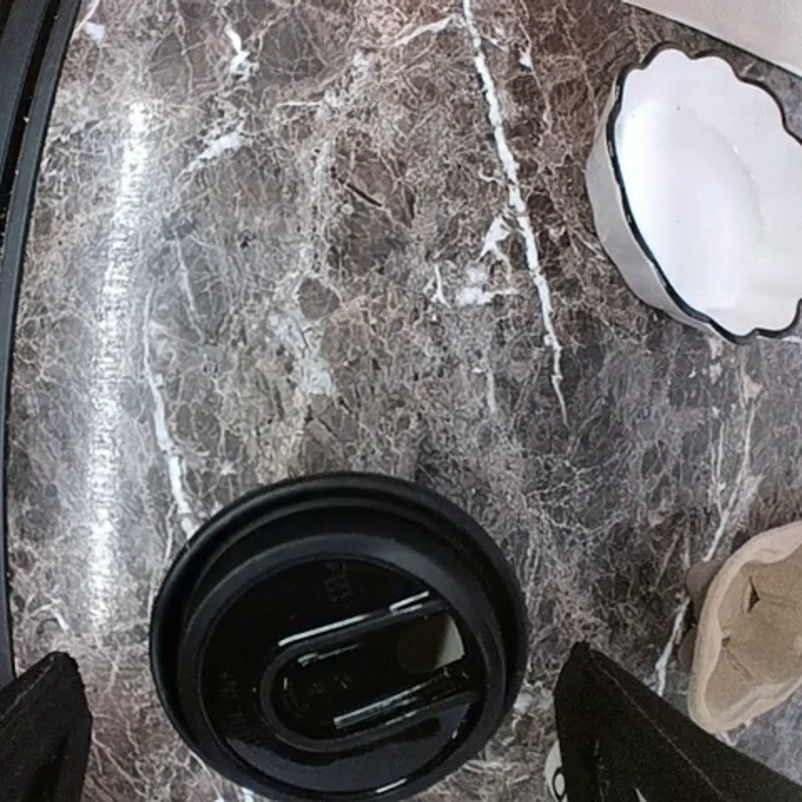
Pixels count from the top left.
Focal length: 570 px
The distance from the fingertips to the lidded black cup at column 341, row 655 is 0.6 inches.
